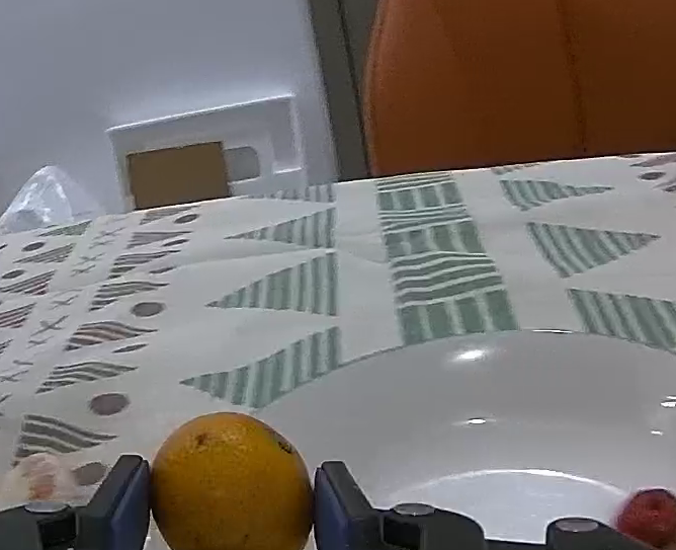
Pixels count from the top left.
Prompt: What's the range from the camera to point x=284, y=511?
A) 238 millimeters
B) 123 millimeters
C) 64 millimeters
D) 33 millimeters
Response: B)

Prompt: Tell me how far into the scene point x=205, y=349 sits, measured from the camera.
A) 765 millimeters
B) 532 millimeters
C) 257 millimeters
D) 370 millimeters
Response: D)

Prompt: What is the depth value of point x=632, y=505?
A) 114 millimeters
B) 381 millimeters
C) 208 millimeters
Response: C)

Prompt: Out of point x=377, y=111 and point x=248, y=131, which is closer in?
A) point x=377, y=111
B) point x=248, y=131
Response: A)

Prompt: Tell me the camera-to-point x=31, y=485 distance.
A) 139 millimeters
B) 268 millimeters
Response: B)

